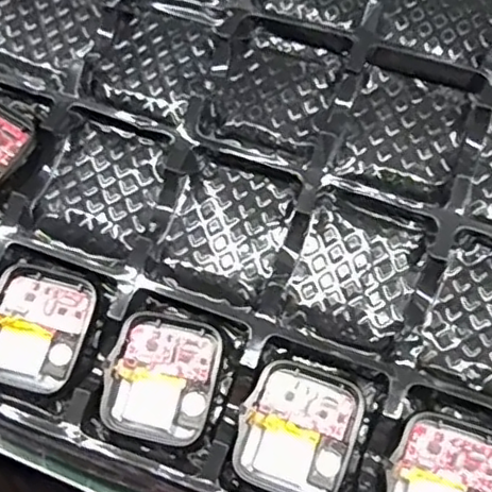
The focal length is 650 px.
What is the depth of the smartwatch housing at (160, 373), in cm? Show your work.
Opposite edges: (175, 320), (147, 442)
Real size ≈ 4.3 cm
Size in the image = √((175 - 147)² + (442 - 320)²) = 125 px
Depth = focal length · real size / size in the image = 650 · 4.3 / 125 = 22.4 cm
